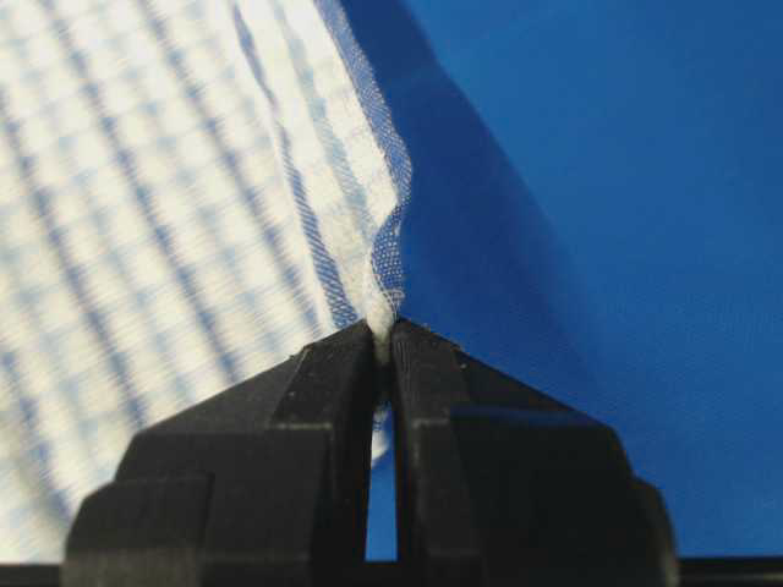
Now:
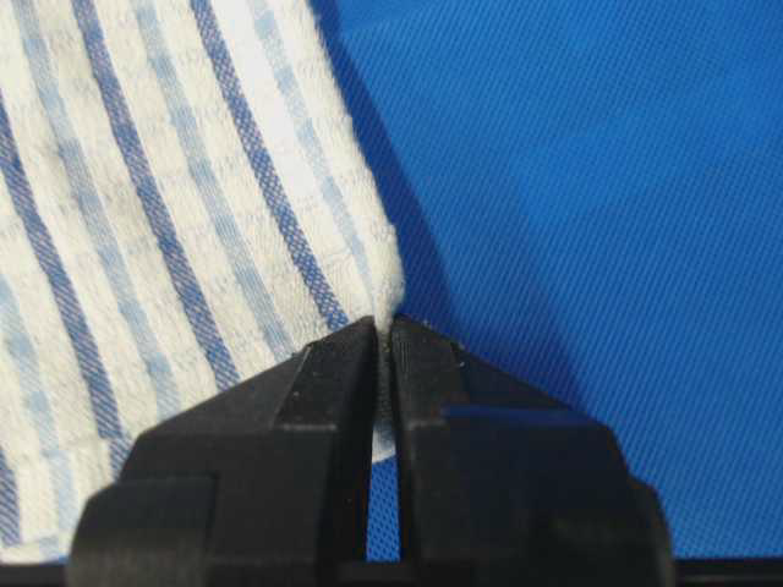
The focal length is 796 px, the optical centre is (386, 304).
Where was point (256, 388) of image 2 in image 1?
on the gripper
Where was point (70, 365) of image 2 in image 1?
out of view
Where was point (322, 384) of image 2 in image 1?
on the gripper
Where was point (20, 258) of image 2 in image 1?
out of view
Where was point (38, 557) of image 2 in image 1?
out of view
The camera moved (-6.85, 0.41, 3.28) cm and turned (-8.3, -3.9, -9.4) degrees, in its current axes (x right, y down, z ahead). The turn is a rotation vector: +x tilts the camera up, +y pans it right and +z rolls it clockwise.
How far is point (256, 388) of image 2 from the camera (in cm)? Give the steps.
In image 1: it moves with the camera, so can't triangulate
Depth by eye ≈ 10.4 cm
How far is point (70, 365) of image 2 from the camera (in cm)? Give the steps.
In image 1: out of view, so can't triangulate
Depth by eye ≈ 17.4 cm
